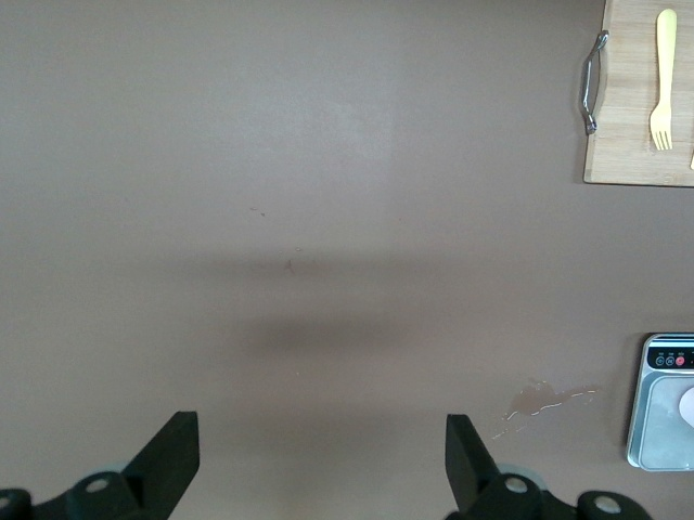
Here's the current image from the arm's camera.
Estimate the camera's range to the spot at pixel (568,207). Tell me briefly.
Measured from the camera, the spot at pixel (568,207) is 546 mm away.
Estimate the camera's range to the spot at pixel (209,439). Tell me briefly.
Measured from the camera, the spot at pixel (209,439) is 573 mm away.
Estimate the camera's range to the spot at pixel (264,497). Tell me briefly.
Measured from the camera, the spot at pixel (264,497) is 596 mm away.
